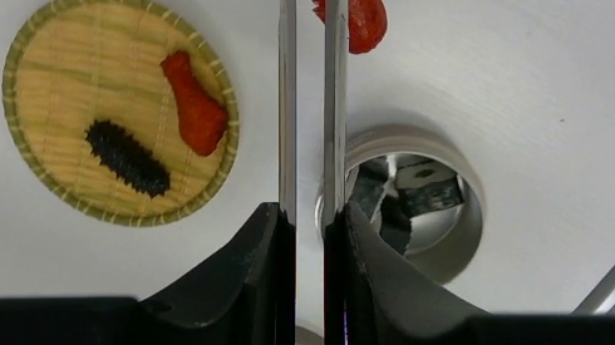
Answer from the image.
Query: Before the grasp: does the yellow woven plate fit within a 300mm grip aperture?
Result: Yes.
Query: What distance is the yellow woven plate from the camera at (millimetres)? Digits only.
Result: 363
